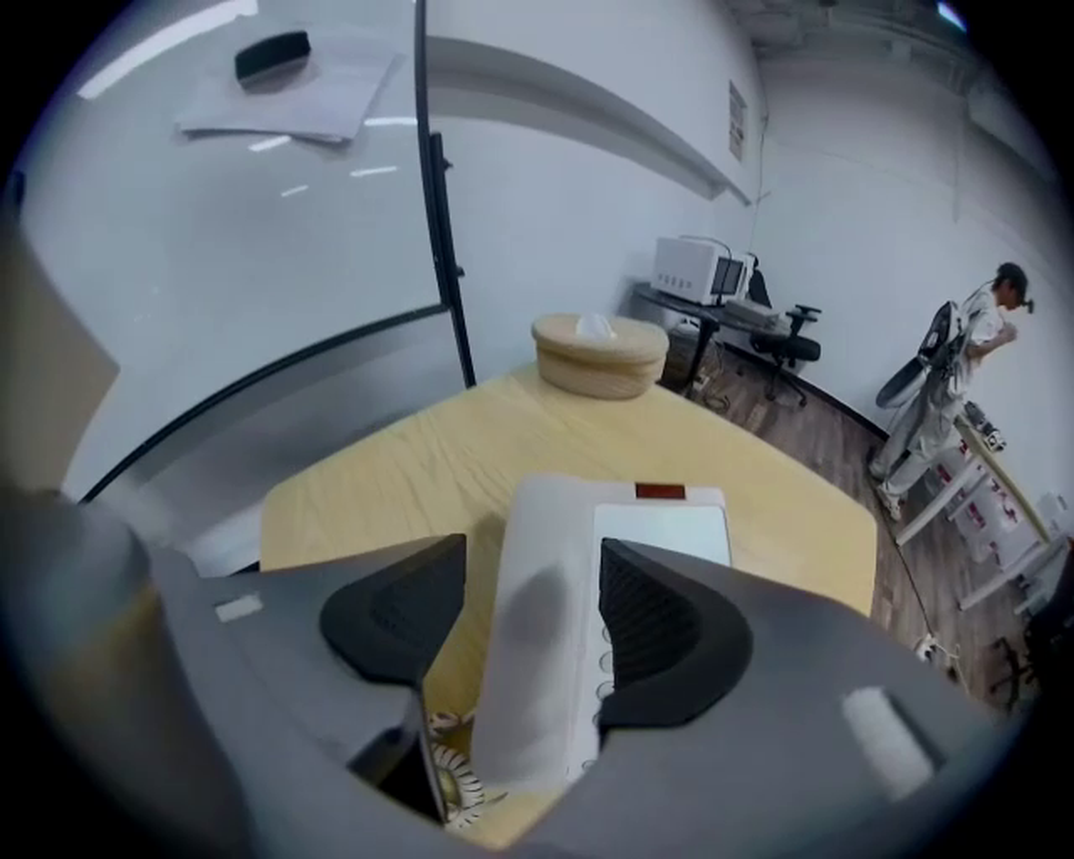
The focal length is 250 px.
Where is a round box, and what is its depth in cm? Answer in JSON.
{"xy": [601, 353], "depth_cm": 32.1}
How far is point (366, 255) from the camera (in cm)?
32.9
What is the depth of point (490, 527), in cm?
23.4
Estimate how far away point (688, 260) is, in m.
0.853
